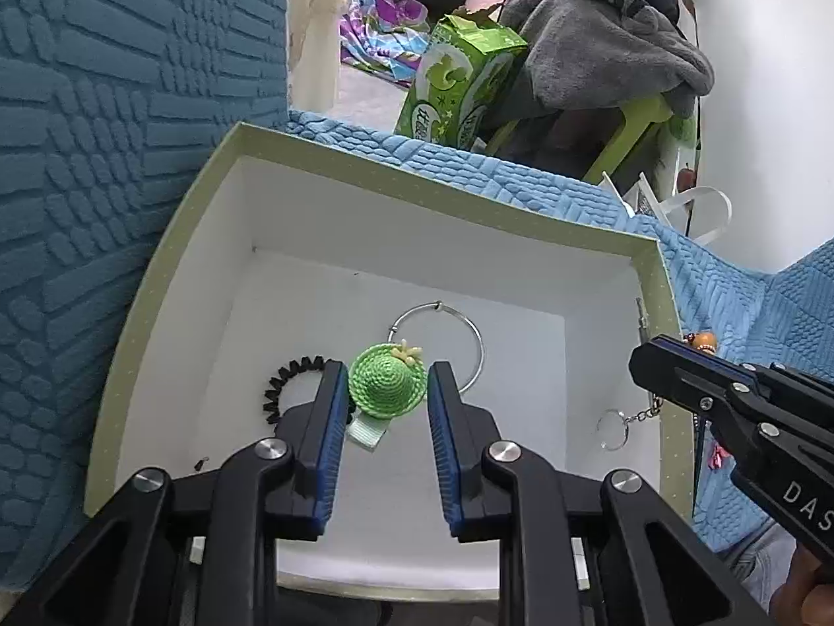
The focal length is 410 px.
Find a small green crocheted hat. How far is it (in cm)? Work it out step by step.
Position in the image: (385, 378)
Edge pixels: (378, 345), (396, 417)
Size in pixels = sqrt((396 - 378)**2 + (417 - 345)**2) = 74 px
Real size ~ 2.3 cm
Distance from the camera = focal length * real size / size in pixels = 410 * 2.3 / 74 = 12.7 cm
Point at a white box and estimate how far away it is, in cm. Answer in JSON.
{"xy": [293, 250], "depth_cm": 25.6}
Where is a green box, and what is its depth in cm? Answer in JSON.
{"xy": [466, 63], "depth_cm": 62.1}
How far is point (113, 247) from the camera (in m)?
0.119
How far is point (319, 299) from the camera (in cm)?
25.2
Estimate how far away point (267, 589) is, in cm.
4.7
